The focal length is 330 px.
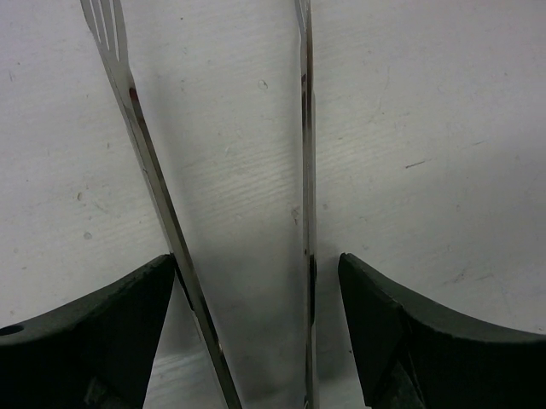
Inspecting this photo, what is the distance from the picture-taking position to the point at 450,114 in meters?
0.163

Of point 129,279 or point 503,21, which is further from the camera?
point 503,21

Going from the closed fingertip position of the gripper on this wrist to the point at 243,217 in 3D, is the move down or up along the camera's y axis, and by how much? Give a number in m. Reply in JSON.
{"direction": "up", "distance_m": 0.020}

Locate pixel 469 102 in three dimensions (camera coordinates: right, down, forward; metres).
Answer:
(0.095, -0.052, 0.164)

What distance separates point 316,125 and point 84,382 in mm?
132

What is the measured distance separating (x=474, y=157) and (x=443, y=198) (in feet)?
0.086

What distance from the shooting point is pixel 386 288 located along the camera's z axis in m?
0.104

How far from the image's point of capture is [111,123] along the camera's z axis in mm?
157

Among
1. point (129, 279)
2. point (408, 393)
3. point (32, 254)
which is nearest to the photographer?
point (408, 393)

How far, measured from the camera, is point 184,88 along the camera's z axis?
0.160 meters

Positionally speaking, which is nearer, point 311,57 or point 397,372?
point 397,372

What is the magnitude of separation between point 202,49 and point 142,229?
0.300 feet

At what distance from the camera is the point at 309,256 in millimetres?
156

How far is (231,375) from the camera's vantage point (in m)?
0.152

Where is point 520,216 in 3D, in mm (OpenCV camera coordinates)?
(119, 4, 161)

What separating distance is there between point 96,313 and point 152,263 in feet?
0.154

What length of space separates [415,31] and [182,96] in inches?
4.72

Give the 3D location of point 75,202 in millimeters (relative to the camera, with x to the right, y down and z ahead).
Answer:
(-95, -2, 154)

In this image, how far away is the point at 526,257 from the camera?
6.29 inches

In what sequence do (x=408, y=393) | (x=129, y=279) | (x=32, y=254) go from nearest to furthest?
(x=408, y=393)
(x=129, y=279)
(x=32, y=254)

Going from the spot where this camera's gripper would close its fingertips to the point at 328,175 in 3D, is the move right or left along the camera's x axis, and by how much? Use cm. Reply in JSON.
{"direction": "right", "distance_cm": 3.2}

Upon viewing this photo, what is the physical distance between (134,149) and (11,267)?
7.8 cm

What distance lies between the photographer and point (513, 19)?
16.7 cm

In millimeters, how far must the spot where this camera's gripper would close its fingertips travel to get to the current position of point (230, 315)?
30

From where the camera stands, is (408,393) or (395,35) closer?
(408,393)

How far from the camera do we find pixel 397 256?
158 mm

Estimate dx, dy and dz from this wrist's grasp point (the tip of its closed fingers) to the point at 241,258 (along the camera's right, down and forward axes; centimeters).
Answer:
(-0.9, 0.0, 0.7)
